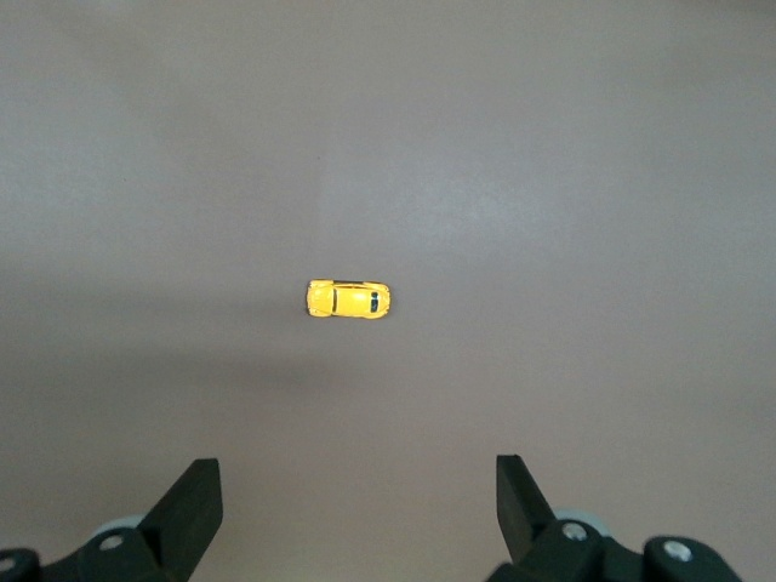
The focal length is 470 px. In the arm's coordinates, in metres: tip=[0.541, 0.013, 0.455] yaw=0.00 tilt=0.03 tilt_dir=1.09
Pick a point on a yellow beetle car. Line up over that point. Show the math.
Yellow beetle car: pixel (348, 300)
Where the gripper would land: (374, 310)
Offset right in the image ≈ -0.032 m
Offset up in the image ≈ 0.015 m
Image right, in the arm's axes = (cos(yaw), sin(yaw)) = (cos(0.00), sin(0.00)) = (1.000, 0.000)
Image up, in the arm's axes = (-sin(yaw), cos(yaw)) = (0.000, 1.000)
Move = offset right * image right + offset up * image up = -0.032 * (1.000, 0.000) + 0.015 * (0.000, 1.000) = (-0.032, 0.015) m
New position = tip + move = (0.541, 0.013) + (-0.032, 0.015) = (0.509, 0.028) m
Length of the move = sqrt((-0.032)^2 + 0.015^2) = 0.035 m
Lined up already (within 0.02 m)? 0.035 >= 0.02, so no
